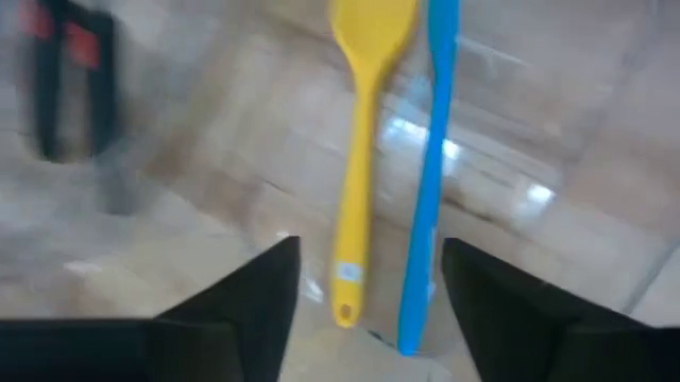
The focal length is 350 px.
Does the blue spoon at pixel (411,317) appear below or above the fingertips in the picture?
The blue spoon at pixel (411,317) appears below the fingertips in the picture.
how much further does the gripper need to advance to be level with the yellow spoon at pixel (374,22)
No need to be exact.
10 cm in the pointing direction.
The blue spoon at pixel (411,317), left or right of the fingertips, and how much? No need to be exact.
From here, 3 cm right.
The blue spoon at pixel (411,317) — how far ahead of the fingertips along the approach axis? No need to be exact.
About 5 cm along the axis.
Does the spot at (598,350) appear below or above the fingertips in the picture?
In the picture, the spot at (598,350) is below the fingertips.
